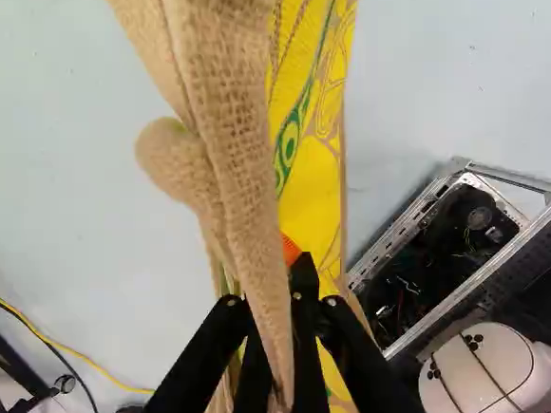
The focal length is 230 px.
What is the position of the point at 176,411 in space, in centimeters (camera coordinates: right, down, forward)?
(-3.5, 7.3, 8.0)

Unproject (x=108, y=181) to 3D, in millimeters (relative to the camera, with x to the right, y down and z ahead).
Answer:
(-461, -68, 639)

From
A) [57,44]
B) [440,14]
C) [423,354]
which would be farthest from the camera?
[57,44]

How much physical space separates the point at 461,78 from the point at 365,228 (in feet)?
1.390

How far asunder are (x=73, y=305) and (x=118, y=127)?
0.668 metres

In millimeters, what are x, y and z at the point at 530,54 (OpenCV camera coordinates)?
(580, -346, 481)

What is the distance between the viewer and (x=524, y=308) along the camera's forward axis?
1.043 feet

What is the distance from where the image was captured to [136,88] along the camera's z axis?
1.817ft

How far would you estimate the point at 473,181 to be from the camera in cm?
50.0

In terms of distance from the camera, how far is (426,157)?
57.7cm

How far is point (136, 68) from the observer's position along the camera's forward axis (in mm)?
539

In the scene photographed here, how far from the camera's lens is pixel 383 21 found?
483mm

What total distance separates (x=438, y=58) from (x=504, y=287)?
48.8 centimetres

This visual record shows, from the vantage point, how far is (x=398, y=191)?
0.615 m

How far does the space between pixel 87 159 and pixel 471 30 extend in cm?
97.9

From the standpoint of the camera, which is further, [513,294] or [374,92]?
[374,92]

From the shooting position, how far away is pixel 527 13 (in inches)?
17.89

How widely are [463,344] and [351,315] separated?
1.037 ft

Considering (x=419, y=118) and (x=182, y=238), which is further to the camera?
(x=182, y=238)

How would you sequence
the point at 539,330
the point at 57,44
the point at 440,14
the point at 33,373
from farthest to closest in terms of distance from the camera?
the point at 33,373
the point at 57,44
the point at 440,14
the point at 539,330

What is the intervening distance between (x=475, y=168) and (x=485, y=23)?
0.322 m

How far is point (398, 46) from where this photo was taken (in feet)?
1.631

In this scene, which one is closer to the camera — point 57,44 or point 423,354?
point 423,354
